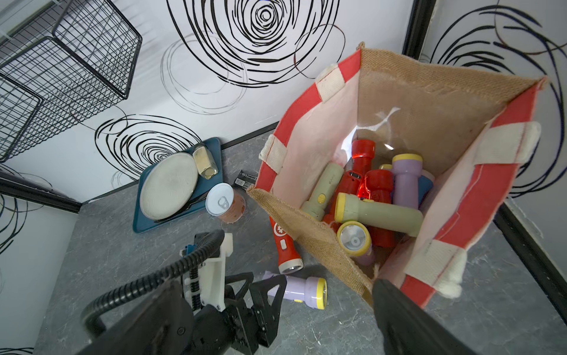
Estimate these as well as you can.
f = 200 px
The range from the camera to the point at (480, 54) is 13.4 inches.
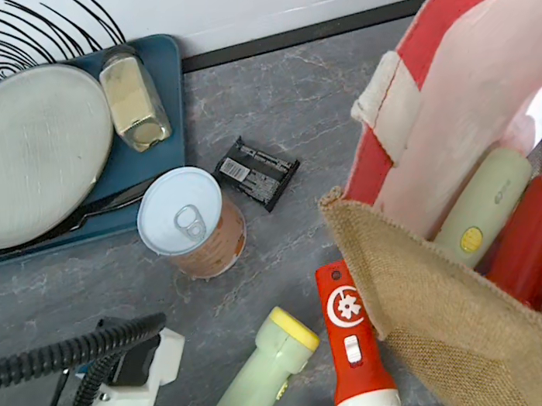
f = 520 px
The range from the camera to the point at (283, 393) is 16.2 inches.
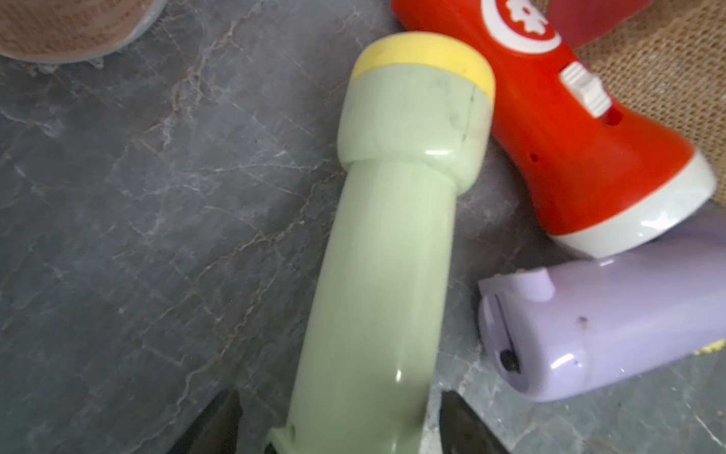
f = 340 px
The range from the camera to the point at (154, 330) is 3.9 inches.
